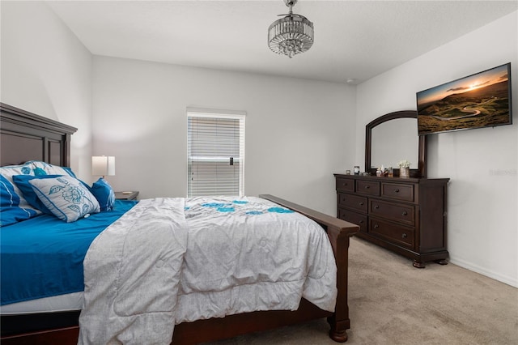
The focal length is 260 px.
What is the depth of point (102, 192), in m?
2.145
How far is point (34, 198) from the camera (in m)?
1.696
